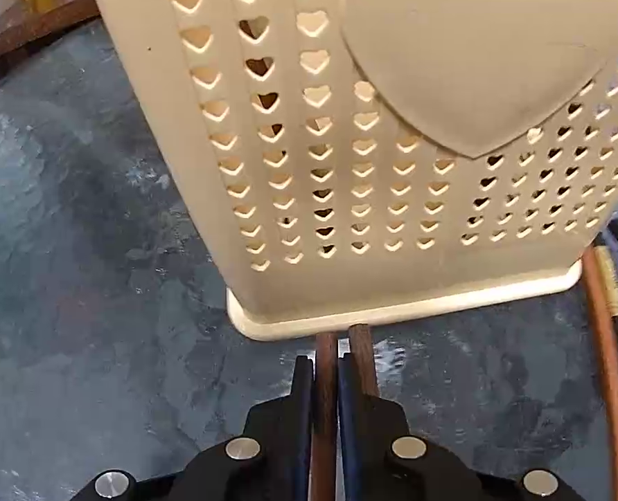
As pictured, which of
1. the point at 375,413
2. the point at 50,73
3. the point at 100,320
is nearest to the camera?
the point at 375,413

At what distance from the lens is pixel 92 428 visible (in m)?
0.124

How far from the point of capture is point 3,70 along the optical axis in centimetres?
59.2

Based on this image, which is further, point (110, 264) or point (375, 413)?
point (110, 264)

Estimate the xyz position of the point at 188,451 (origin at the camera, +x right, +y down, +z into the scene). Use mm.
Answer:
(-38, 63, 119)

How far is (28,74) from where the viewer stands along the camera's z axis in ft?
1.061

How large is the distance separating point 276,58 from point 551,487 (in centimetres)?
9.0

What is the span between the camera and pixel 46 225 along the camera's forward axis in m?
0.188

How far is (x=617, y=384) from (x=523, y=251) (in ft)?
0.194

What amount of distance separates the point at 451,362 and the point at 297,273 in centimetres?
6.0

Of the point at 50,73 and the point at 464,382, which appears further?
the point at 50,73

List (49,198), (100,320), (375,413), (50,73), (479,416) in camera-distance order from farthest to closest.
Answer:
(50,73) → (49,198) → (100,320) → (479,416) → (375,413)

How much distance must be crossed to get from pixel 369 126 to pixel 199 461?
7.3cm

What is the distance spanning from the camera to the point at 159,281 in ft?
0.526

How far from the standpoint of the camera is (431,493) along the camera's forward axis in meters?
0.064

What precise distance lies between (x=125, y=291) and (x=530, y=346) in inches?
6.05

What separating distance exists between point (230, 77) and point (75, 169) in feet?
0.624

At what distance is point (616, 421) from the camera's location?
0.341 feet

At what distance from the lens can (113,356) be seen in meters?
0.141

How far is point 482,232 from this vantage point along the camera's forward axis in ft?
0.364

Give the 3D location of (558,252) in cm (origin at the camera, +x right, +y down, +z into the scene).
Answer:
(8.4, 0.0, 12.6)

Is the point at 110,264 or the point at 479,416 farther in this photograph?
the point at 110,264

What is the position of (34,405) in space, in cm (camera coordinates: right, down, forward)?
(-10.5, 5.8, 13.0)
